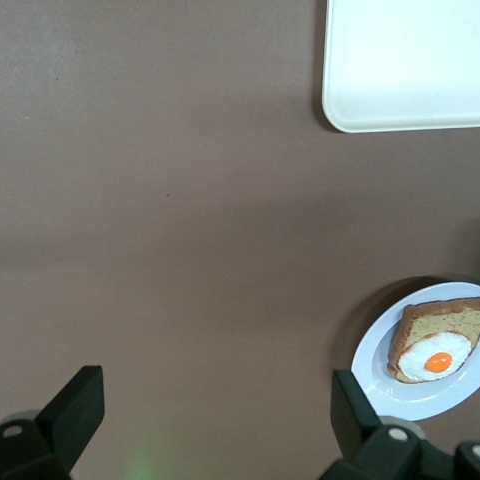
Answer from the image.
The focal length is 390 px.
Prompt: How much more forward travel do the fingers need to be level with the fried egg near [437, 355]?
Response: 310 mm or so.

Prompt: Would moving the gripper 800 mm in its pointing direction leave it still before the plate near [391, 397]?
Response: No.

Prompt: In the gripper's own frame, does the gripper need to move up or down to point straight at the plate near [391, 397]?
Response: Shift down.

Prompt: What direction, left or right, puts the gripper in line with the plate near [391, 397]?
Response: Right, judging by the image.

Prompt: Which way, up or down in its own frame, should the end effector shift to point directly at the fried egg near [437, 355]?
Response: Move down.

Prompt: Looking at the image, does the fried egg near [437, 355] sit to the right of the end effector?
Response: Yes.

